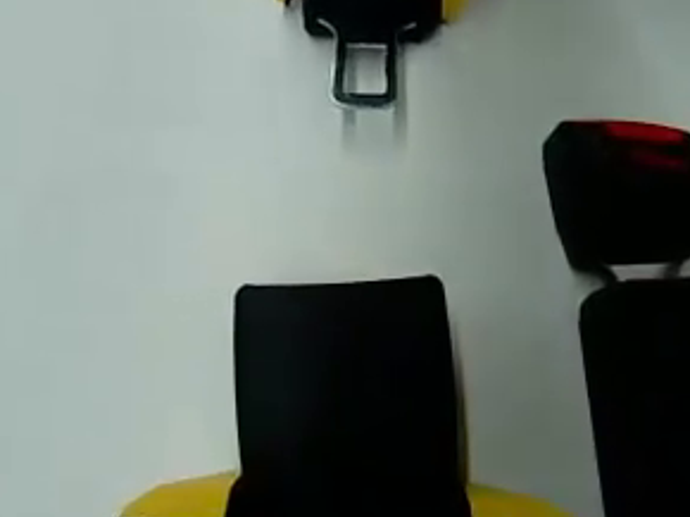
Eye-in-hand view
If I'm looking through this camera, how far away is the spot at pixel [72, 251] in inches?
Approximately 6.0 inches
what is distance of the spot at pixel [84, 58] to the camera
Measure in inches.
Approximately 7.2 inches
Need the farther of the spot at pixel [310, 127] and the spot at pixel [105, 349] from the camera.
The spot at pixel [310, 127]
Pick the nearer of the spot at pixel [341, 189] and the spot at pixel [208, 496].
The spot at pixel [208, 496]
